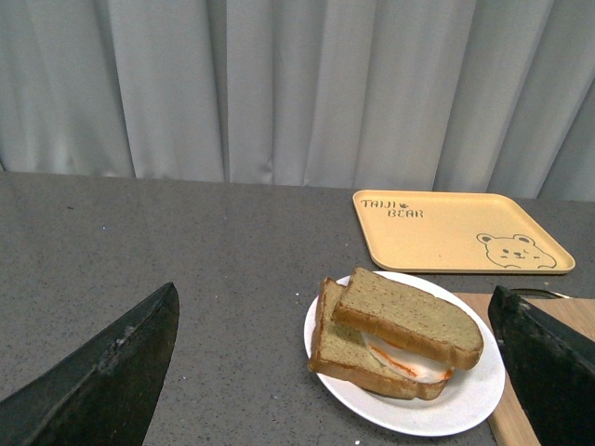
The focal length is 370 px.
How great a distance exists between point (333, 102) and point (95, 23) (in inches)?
15.75

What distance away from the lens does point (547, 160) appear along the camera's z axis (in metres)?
0.702

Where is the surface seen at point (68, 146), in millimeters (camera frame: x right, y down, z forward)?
(-432, -155, 694)

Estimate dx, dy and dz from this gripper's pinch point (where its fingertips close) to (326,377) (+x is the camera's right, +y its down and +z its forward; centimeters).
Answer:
(1.8, 12.1, 24.5)

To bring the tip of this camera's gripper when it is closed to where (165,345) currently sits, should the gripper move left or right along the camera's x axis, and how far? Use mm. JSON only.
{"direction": "left", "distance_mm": 42}

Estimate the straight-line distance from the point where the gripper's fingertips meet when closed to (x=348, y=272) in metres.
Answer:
0.421

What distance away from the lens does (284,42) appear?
0.593 m

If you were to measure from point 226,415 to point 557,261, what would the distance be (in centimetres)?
53.4

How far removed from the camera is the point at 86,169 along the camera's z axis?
0.721 meters

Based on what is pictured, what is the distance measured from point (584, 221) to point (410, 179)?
0.330m

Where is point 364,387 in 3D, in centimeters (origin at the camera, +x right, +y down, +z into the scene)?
(6.5, 15.2, 35.3)

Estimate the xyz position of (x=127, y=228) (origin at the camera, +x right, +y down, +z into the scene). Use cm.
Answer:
(-26.7, -0.1, 58.4)

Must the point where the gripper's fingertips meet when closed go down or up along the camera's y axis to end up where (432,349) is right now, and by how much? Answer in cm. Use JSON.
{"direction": "down", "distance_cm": 9.1}

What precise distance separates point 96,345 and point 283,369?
1.080 feet

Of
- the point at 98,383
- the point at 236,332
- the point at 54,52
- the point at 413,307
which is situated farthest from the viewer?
the point at 54,52

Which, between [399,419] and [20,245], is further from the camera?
[20,245]

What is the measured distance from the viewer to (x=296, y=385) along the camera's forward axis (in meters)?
0.364

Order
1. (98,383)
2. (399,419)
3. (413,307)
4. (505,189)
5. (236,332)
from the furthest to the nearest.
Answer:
1. (505,189)
2. (236,332)
3. (413,307)
4. (399,419)
5. (98,383)

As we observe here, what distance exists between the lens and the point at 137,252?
0.531 metres

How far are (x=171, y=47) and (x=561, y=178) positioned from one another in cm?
77.1

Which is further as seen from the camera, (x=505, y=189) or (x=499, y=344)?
(x=505, y=189)

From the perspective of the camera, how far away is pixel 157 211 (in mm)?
632

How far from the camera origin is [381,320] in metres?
0.340

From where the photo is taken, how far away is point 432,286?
1.494 feet

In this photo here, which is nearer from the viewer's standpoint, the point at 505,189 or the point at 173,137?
the point at 173,137

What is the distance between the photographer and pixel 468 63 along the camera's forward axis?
24.40 inches

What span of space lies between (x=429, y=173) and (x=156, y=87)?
0.517 meters
